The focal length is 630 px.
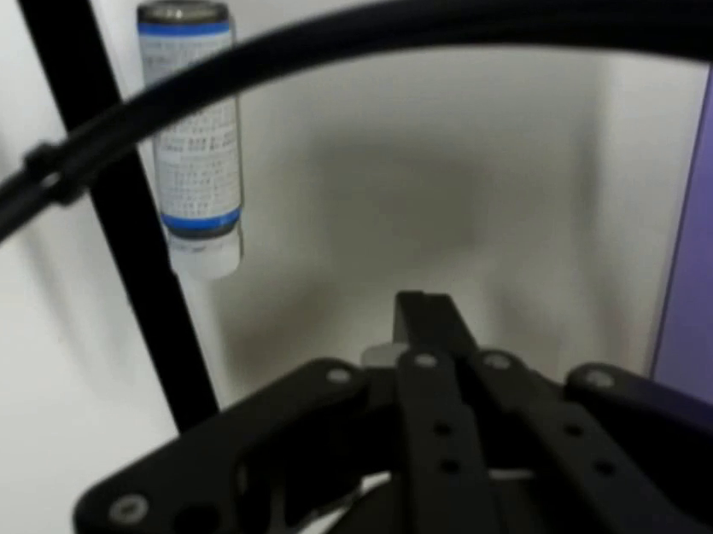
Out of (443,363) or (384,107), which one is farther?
(384,107)

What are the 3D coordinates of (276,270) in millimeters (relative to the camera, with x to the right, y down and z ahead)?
(-29, 1, 221)

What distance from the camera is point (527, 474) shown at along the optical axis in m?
0.100

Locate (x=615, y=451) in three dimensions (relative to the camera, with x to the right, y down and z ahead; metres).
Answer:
(0.038, 0.027, 0.096)

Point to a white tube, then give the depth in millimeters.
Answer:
(199, 163), 174 millimeters

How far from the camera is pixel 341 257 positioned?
0.737 ft

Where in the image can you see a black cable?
[312,57]

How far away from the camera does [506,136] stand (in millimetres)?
216

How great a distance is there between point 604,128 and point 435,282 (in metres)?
0.079

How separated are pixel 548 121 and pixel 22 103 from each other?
16.7 cm

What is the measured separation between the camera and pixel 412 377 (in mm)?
122

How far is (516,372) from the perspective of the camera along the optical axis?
0.416 feet

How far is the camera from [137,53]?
6.95 inches

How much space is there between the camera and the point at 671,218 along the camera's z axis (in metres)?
0.248

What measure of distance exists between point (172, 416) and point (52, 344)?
54 mm

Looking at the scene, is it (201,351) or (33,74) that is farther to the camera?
(201,351)

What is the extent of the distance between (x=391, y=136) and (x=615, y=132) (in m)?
0.080

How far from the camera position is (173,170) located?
17.4 cm

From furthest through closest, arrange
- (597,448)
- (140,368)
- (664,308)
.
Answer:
(664,308) → (140,368) → (597,448)
